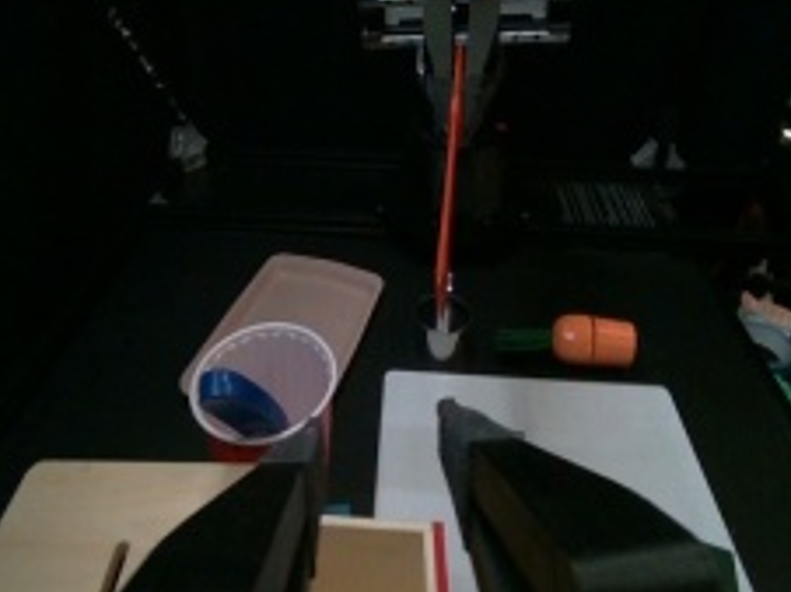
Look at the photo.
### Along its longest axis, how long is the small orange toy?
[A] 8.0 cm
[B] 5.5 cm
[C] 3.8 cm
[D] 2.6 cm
A

